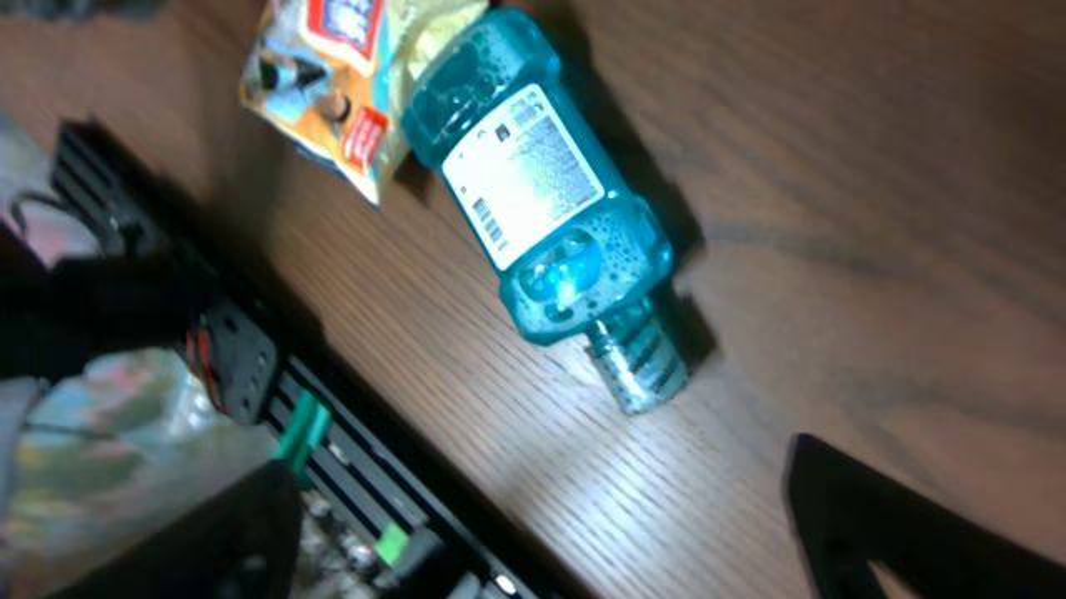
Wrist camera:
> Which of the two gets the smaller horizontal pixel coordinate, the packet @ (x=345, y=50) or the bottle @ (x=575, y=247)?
the packet
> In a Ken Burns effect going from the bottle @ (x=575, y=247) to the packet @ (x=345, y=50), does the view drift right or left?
left
